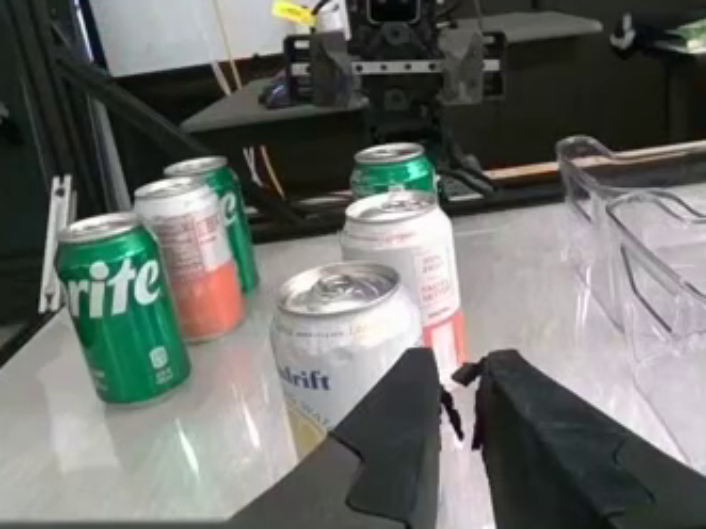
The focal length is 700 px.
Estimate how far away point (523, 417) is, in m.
0.08
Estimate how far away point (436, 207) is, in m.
0.40
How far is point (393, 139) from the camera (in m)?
0.72
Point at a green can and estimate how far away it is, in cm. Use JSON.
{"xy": [114, 284], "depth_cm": 43.3}
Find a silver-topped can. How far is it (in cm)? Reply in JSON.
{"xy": [346, 323], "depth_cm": 27.7}
